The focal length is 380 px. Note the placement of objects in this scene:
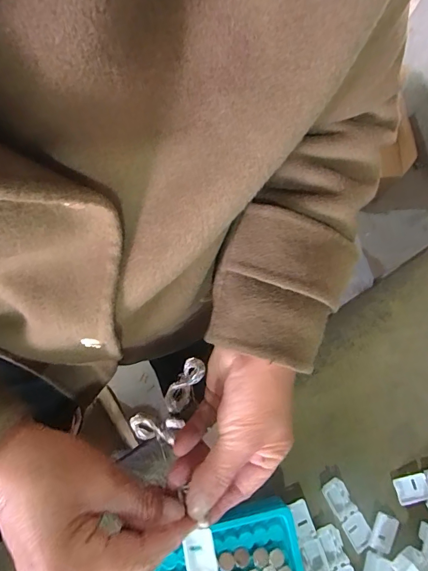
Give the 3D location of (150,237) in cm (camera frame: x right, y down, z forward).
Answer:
(-3.5, -2.7, 20.7)

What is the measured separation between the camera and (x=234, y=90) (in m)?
0.163

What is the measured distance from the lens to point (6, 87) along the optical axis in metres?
0.124

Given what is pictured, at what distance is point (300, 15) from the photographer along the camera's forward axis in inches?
5.57

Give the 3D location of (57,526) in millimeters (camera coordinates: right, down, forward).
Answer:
(-83, 127, 211)

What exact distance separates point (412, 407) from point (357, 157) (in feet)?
0.753

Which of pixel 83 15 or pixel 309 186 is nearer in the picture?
pixel 83 15

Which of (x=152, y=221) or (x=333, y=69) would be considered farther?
(x=152, y=221)

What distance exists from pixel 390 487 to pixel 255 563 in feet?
0.431

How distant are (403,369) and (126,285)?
277 millimetres

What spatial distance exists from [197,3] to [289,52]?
0.133ft

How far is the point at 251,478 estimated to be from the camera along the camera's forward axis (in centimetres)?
27.2

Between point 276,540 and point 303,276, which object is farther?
point 276,540

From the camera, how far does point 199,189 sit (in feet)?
0.613

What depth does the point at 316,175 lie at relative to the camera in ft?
0.875

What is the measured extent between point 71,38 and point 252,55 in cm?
7.5

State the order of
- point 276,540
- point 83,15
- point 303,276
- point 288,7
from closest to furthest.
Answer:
point 83,15, point 288,7, point 303,276, point 276,540

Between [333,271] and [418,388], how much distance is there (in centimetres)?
17.1

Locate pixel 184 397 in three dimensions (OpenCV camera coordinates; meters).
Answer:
(-0.027, 0.099, 0.345)

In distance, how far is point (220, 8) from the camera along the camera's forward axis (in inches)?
5.69

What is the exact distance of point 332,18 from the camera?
0.138 meters

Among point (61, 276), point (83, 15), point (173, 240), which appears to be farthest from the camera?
point (61, 276)

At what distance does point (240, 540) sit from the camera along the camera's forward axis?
29.1 centimetres
